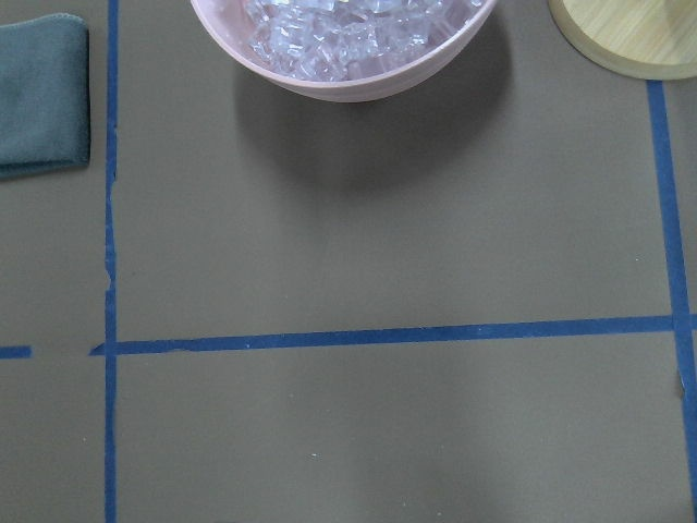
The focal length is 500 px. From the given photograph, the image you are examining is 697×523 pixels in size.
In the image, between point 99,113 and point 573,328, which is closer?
point 573,328

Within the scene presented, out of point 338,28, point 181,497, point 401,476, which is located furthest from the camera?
point 181,497

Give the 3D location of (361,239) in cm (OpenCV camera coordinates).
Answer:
(0.8, -1.5, 35.9)

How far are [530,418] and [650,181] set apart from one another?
173mm

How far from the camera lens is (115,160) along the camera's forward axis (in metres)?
0.403

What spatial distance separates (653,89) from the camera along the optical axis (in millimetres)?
331

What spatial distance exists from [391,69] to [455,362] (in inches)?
7.61

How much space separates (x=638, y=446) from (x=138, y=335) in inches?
13.95

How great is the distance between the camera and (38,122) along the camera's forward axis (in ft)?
1.321

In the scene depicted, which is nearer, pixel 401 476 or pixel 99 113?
pixel 401 476

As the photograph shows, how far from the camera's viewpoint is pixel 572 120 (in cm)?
33.9

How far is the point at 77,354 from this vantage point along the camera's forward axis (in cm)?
39.4

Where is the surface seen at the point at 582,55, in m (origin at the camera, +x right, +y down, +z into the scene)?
(0.158, -0.139, 0.342)

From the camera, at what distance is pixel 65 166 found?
1.331 ft

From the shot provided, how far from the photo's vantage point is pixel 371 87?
28.5 centimetres

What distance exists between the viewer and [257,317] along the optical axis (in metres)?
0.369

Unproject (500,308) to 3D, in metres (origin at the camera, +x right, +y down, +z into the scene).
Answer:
(0.101, 0.033, 0.337)

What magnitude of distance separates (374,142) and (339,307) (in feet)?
0.400

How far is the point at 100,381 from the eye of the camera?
388mm

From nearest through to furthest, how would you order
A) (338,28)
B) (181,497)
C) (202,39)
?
(338,28) → (181,497) → (202,39)

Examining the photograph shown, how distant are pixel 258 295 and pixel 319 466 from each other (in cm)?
12.8

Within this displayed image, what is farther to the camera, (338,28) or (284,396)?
(284,396)

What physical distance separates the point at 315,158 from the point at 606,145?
0.652 feet
